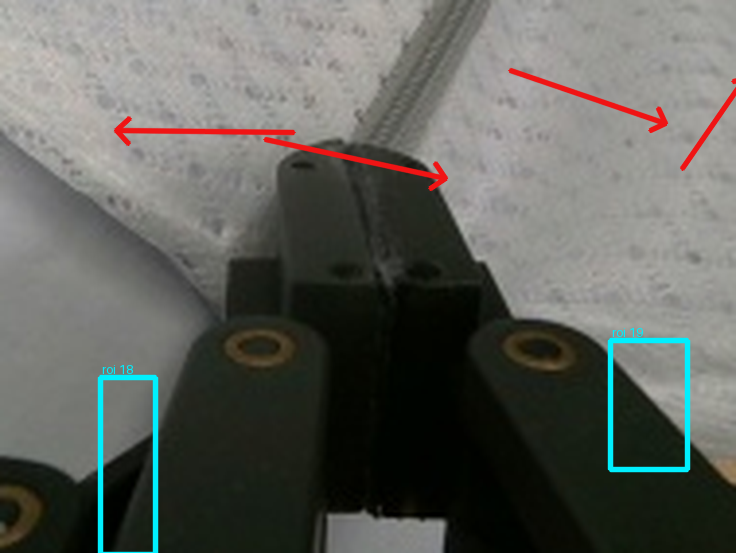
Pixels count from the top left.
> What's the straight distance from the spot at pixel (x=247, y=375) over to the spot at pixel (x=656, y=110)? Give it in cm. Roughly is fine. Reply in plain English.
Roughly 11 centimeters.
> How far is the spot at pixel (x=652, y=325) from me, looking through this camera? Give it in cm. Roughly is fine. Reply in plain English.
Close to 13 centimeters.
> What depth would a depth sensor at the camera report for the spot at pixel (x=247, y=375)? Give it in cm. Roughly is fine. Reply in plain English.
Depth: 7 centimeters.
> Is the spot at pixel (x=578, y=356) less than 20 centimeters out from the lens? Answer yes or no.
Yes
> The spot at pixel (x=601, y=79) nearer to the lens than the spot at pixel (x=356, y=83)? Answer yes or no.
No
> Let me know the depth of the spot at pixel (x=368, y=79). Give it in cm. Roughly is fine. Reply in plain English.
Roughly 11 centimeters from the viewpoint.
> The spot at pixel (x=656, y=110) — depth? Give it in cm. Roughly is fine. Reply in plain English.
I'd estimate 15 centimeters.
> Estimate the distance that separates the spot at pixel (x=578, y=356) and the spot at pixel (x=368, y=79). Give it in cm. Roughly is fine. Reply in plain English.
Straight line: 6 centimeters.
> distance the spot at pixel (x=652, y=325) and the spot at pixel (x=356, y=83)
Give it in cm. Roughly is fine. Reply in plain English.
Estimated: 6 centimeters.
